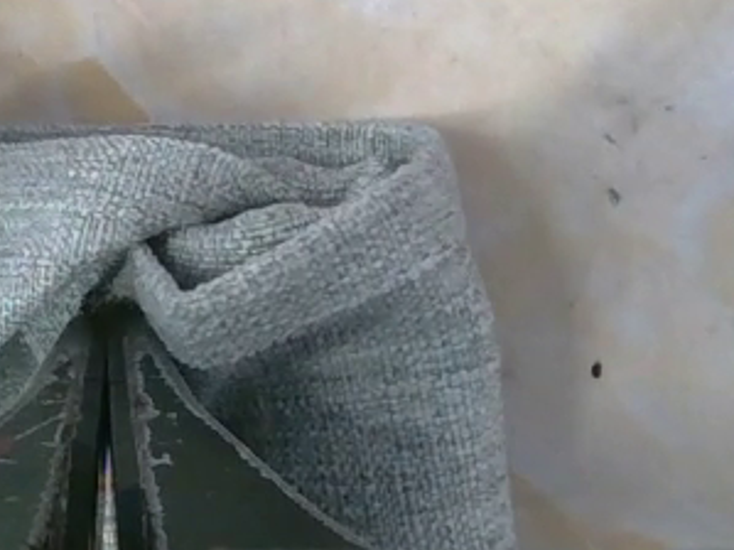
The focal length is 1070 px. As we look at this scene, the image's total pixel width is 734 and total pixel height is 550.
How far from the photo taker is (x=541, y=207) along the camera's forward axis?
5.11 inches

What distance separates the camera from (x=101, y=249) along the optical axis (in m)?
0.125

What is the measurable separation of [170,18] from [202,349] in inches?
1.96

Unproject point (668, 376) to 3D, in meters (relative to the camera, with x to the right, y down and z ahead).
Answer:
(0.032, 0.011, 0.129)

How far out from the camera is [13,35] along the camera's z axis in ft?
0.508

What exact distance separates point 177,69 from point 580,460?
7.1 cm

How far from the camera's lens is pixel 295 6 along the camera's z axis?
0.136 m

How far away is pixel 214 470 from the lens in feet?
0.299

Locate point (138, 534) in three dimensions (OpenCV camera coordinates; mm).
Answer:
(-17, 19, 80)

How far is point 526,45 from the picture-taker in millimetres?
126

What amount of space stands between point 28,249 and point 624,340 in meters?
0.071

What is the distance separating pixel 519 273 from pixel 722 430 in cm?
2.7

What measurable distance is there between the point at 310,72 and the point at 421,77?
1.5 centimetres

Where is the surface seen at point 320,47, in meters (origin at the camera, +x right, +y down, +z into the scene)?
(-0.006, -0.029, 0.136)

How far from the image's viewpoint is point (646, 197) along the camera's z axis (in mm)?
125

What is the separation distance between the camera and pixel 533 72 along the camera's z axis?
0.416ft

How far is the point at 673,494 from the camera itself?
131mm
